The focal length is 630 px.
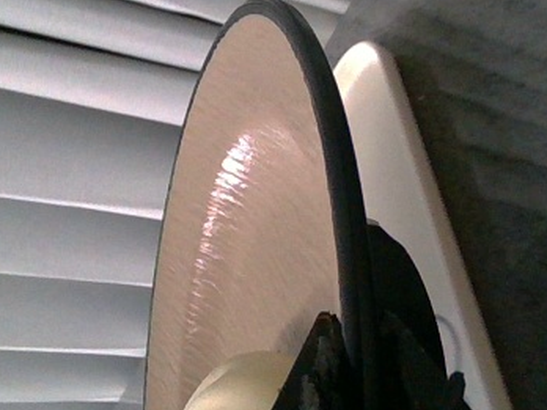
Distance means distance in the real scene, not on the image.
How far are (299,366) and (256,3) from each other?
0.318 ft

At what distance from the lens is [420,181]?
253mm

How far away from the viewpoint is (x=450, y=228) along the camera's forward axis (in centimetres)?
23.9

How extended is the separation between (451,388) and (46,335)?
68.2cm

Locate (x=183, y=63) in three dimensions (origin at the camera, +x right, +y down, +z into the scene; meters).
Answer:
(-0.058, -0.091, 0.400)

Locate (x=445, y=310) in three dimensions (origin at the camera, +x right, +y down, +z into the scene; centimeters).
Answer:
(6.2, 3.8, 22.4)

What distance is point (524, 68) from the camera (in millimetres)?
224

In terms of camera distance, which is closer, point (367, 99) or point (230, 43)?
point (230, 43)

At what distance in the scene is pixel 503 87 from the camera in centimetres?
23.2

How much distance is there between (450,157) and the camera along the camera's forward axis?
25.7 centimetres

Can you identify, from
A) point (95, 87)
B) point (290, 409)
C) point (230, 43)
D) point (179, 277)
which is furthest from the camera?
point (95, 87)

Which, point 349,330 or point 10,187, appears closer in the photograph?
point 349,330

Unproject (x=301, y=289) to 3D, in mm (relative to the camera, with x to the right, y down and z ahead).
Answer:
(8, 23, 171)

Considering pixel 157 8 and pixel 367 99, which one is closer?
pixel 367 99

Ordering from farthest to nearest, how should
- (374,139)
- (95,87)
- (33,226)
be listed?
1. (33,226)
2. (95,87)
3. (374,139)

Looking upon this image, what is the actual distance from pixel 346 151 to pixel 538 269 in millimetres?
135

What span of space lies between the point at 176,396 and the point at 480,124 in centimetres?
16.0

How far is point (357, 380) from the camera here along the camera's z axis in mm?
80

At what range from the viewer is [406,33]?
1.007 feet

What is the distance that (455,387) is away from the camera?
75mm

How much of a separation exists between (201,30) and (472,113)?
0.197 meters

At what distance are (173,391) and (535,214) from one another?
15.2cm

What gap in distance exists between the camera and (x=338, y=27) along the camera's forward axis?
1.259 feet
